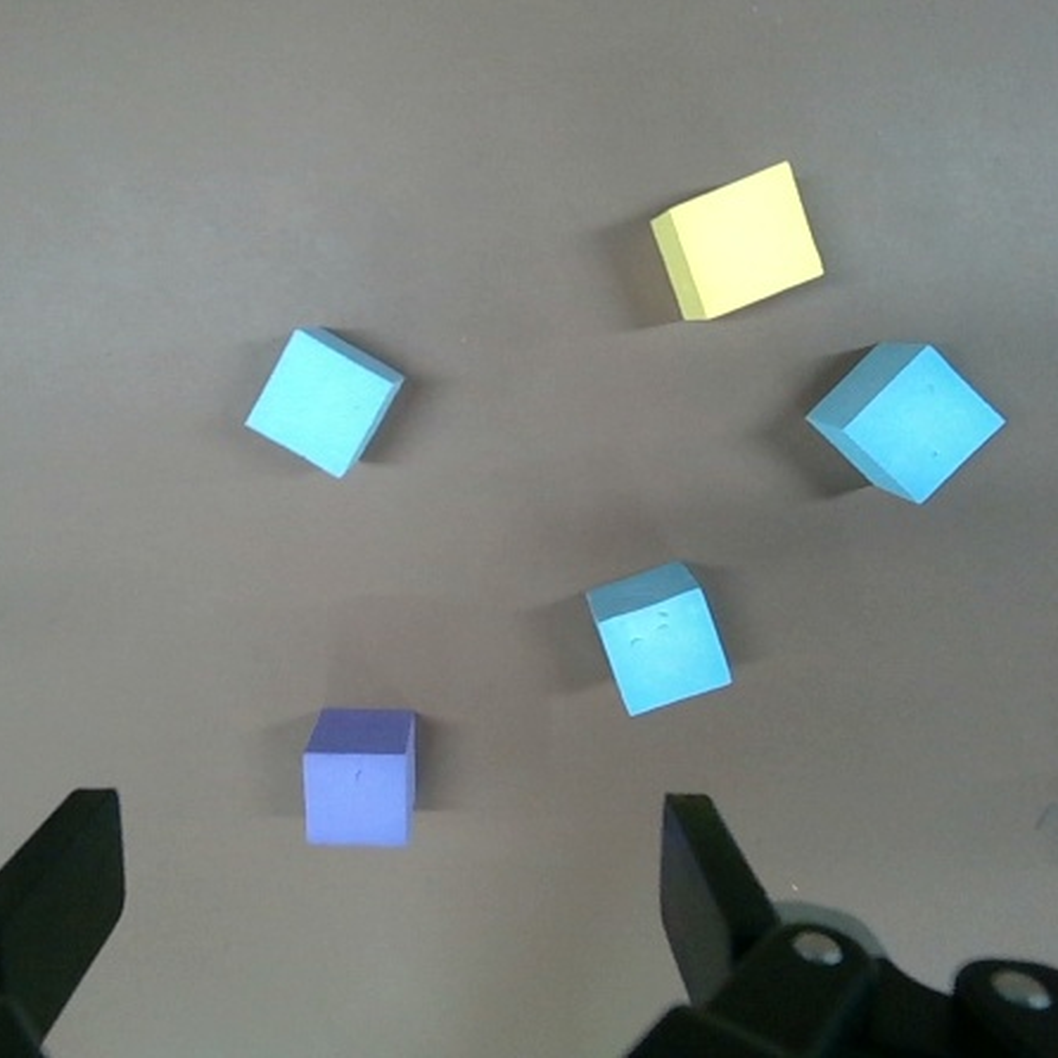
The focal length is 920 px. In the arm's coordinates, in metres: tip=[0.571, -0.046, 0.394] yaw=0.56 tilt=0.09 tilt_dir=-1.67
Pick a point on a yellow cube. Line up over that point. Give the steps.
Yellow cube: pixel (738, 245)
Where the gripper would land: (468, 495)
Error right in the image ~ 0.142 m
Error up in the image ~ 0.138 m
Image right, in the arm's axes = (cos(yaw), sin(yaw)) = (cos(0.56), sin(0.56)) = (0.847, 0.531)
Image up, in the arm's axes = (-sin(yaw), cos(yaw)) = (-0.531, 0.847)
Move = error right * image right + error up * image up = 0.142 * (0.847, 0.531) + 0.138 * (-0.531, 0.847) = (0.047, 0.192) m
New position = tip + move = (0.571, -0.046) + (0.047, 0.192) = (0.618, 0.146) m
Distance to move = sqrt(0.047**2 + 0.192**2) = 0.198 m
Lined up already (within 0.02 m)? 0.198 >= 0.02, so no
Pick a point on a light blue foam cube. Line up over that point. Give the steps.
Light blue foam cube: pixel (655, 620)
Where the gripper would land: (468, 495)
Error right in the image ~ 0.104 m
Error up in the image ~ -0.062 m
Image right, in the arm's axes = (cos(yaw), sin(yaw)) = (cos(0.56), sin(0.56)) = (0.847, 0.531)
Image up, in the arm's axes = (-sin(yaw), cos(yaw)) = (-0.531, 0.847)
Move = error right * image right + error up * image up = 0.104 * (0.847, 0.531) + (-0.062) * (-0.531, 0.847) = (0.121, 0.003) m
New position = tip + move = (0.571, -0.046) + (0.121, 0.003) = (0.692, -0.043) m
Distance to move = sqrt(0.121**2 + 0.003**2) = 0.121 m
Lined up already (within 0.02 m)? 0.121 >= 0.02, so no
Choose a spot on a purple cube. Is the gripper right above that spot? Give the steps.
Purple cube: pixel (359, 755)
Where the gripper would land: (468, 495)
Error right in the image ~ -0.065 m
Error up in the image ~ -0.142 m
Image right, in the arm's axes = (cos(yaw), sin(yaw)) = (cos(0.56), sin(0.56)) = (0.847, 0.531)
Image up, in the arm's axes = (-sin(yaw), cos(yaw)) = (-0.531, 0.847)
Move = error right * image right + error up * image up = -0.065 * (0.847, 0.531) + (-0.142) * (-0.531, 0.847) = (0.020, -0.155) m
New position = tip + move = (0.571, -0.046) + (0.020, -0.155) = (0.591, -0.201) m
Distance to move = sqrt(0.020**2 + (-0.155)**2) = 0.156 m
Lined up (within 0.02 m)? 0.156 >= 0.02, so no
